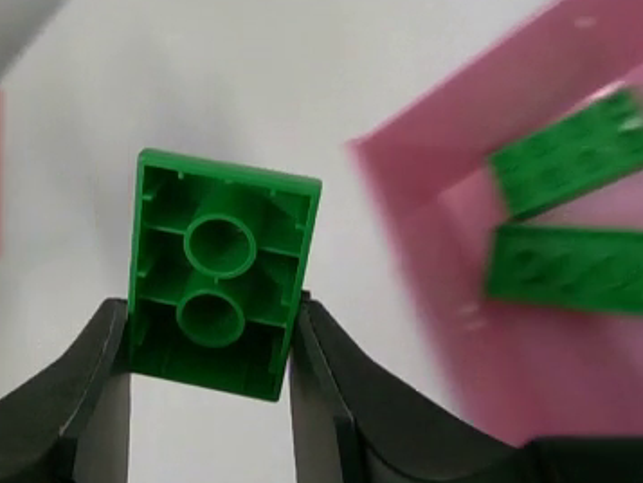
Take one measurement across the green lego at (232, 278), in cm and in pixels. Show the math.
True size: about 3.2 cm
Opposite edges: (131, 260), (300, 291)
Size in pixels = sqrt((300 - 131)^2 + (291 - 260)^2) = 172 px
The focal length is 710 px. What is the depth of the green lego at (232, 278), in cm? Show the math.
Distance from the camera = focal length * true size / size in pixels = 710 * 3.2 / 172 = 13.2 cm
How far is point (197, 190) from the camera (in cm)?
13.3
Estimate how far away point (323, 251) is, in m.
0.379
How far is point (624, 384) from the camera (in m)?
0.261
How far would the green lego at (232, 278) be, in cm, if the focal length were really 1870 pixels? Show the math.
Distance from the camera = focal length * true size / size in pixels = 1870 * 3.2 / 172 = 34.8 cm
